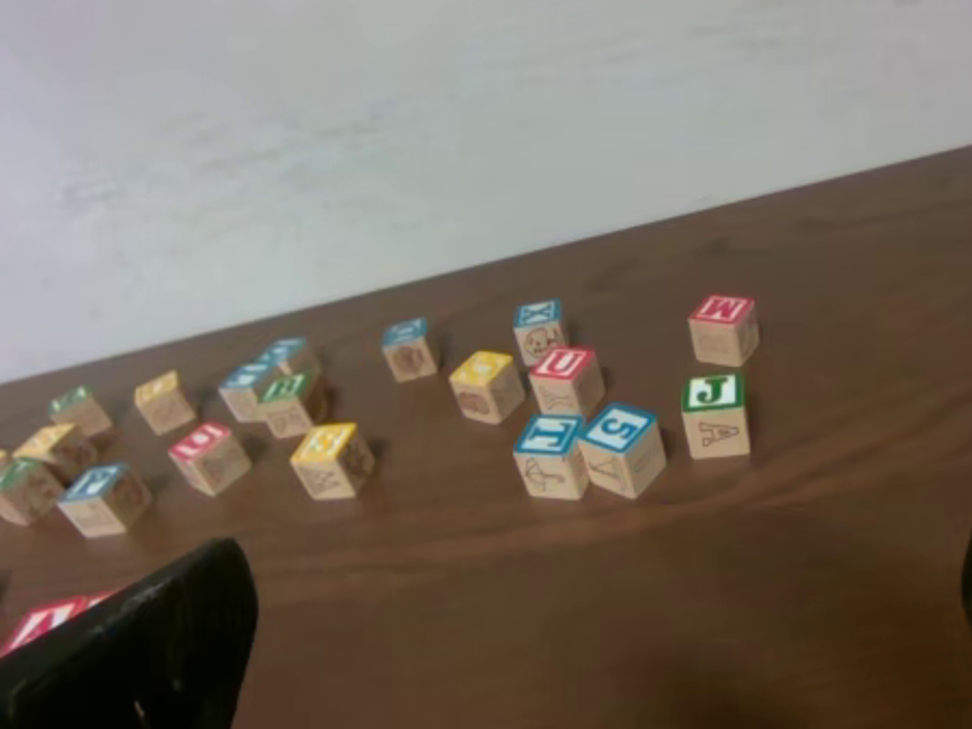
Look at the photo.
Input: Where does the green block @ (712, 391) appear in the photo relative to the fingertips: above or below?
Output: The green block @ (712, 391) appears above the fingertips in the photo.
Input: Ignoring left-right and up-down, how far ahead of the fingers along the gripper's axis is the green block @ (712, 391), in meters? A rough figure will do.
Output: 0.24 m or so.
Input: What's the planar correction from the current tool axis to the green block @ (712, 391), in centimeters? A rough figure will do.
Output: Go 6 cm to the right and 10 cm down.
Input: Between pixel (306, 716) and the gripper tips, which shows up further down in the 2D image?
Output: Pixel (306, 716) is further down in the 2D image.
